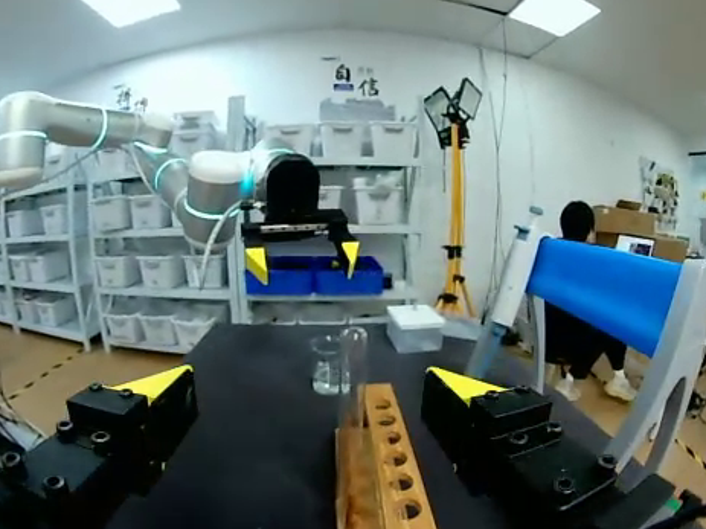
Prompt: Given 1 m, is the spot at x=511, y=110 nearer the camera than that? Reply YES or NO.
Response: NO

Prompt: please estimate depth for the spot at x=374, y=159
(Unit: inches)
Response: 75.2 in

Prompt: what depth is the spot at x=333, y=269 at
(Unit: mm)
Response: 2040 mm

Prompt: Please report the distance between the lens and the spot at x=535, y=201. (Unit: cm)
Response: 257.9 cm

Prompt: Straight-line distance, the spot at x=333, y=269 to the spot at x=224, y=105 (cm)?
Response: 159.7 cm

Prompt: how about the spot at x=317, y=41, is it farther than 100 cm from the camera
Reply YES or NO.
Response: YES

